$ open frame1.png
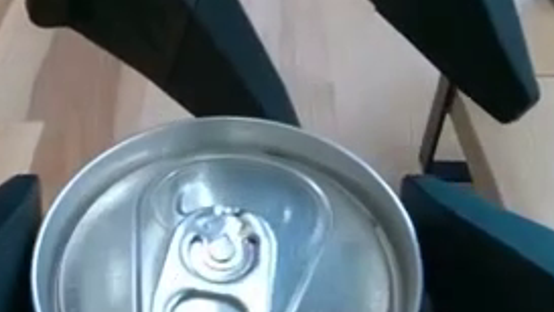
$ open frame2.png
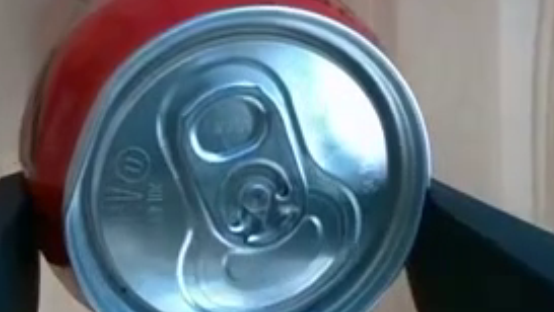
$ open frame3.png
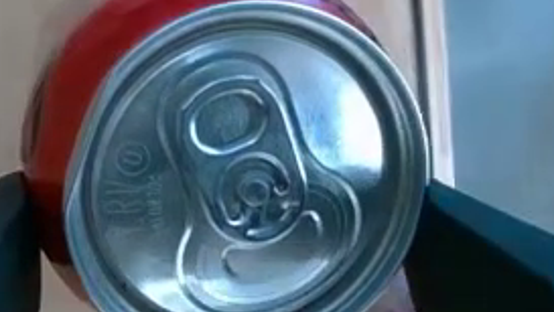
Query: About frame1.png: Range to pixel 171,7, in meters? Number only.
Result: 0.125
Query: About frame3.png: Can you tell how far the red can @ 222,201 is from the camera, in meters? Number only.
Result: 0.090
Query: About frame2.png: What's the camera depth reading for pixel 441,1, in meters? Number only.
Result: 0.215
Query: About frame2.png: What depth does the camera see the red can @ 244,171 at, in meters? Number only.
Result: 0.090
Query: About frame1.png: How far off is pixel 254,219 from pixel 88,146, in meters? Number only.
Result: 0.202
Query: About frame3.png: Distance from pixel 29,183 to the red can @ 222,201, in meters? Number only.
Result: 0.028
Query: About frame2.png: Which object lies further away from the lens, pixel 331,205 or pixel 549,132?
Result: pixel 549,132
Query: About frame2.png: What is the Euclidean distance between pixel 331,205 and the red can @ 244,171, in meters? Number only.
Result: 0.014
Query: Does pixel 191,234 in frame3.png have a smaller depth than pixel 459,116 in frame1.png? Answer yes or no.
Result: yes
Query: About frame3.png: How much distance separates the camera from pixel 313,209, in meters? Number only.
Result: 0.094
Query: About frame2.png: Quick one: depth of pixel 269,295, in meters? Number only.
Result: 0.096
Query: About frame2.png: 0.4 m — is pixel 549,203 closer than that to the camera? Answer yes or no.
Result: yes
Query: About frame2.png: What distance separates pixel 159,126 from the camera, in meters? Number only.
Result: 0.085
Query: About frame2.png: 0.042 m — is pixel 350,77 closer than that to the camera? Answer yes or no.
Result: no
